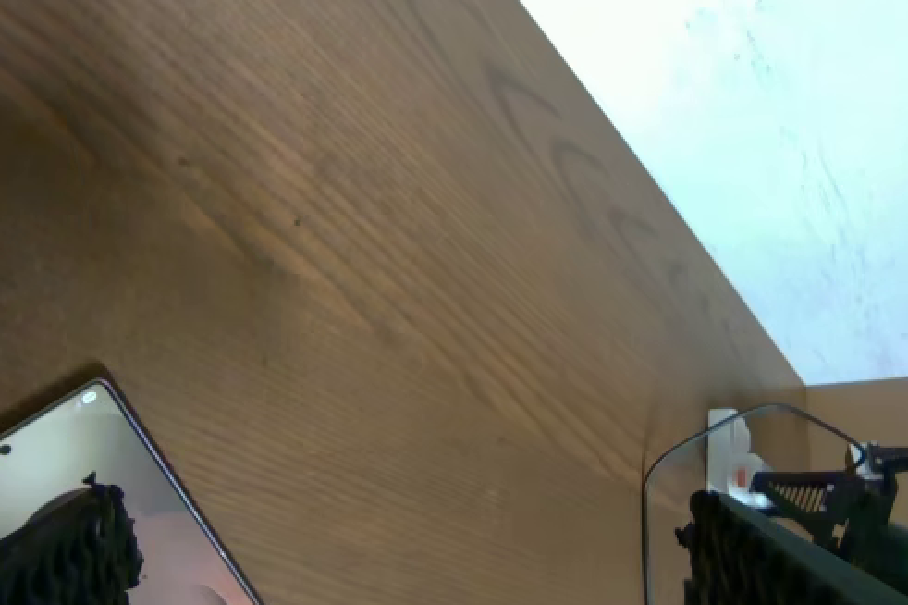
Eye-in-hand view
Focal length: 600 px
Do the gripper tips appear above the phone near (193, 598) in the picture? yes
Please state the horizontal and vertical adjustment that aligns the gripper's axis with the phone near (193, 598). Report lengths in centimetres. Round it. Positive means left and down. (+10, +14)
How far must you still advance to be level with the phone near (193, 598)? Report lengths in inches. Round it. 4
